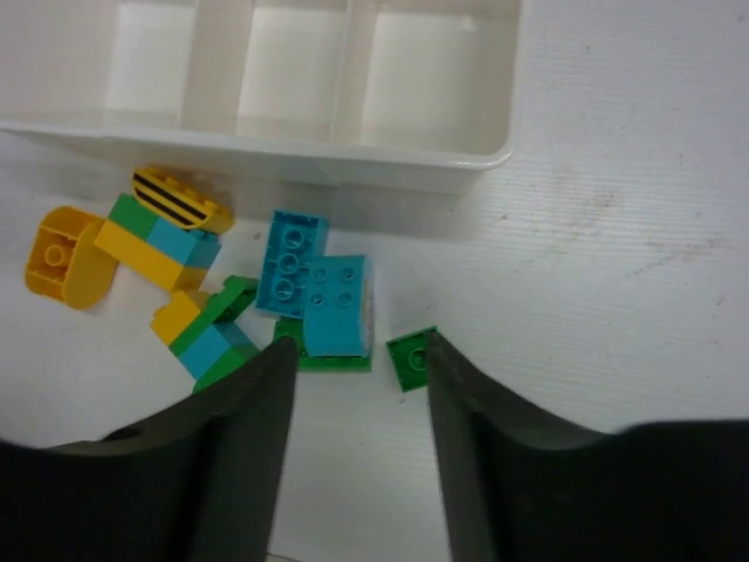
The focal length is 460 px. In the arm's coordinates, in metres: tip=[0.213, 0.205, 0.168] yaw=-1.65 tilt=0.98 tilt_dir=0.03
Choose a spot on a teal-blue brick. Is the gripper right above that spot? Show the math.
Teal-blue brick: pixel (193, 248)
Going straight down, the gripper lands at: (405, 336)
Offset right in the picture ≈ -0.130 m
Offset up in the picture ≈ 0.056 m
Picture right, in the arm's axes = (cos(yaw), sin(yaw)) = (cos(-1.65), sin(-1.65)) = (-0.079, -0.997)
Picture up, in the arm's axes = (-sin(yaw), cos(yaw)) = (0.997, -0.079)
Move = offset right × picture right + offset up × picture up = -0.130 × (-0.079, -0.997) + 0.056 × (0.997, -0.079) = (0.066, 0.125) m
New position = tip + move = (0.213, 0.205) + (0.066, 0.125) = (0.279, 0.330) m
Length of the move = √(0.066² + 0.125²) = 0.141 m
Lined up (within 0.02 m)? 0.141 ≥ 0.02, so no
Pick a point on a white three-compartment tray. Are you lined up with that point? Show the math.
White three-compartment tray: pixel (91, 70)
Going straight down, the gripper lands at: (405, 336)
Offset right in the picture ≈ -0.213 m
Offset up in the picture ≈ 0.186 m
Picture right, in the arm's axes = (cos(yaw), sin(yaw)) = (cos(-1.65), sin(-1.65)) = (-0.079, -0.997)
Picture up, in the arm's axes = (-sin(yaw), cos(yaw)) = (0.997, -0.079)
Move = offset right × picture right + offset up × picture up = -0.213 × (-0.079, -0.997) + 0.186 × (0.997, -0.079) = (0.202, 0.198) m
New position = tip + move = (0.213, 0.205) + (0.202, 0.198) = (0.415, 0.403) m
Length of the move = √(0.202² + 0.198²) = 0.283 m
Lined up (within 0.02 m)? 0.283 ≥ 0.02, so no
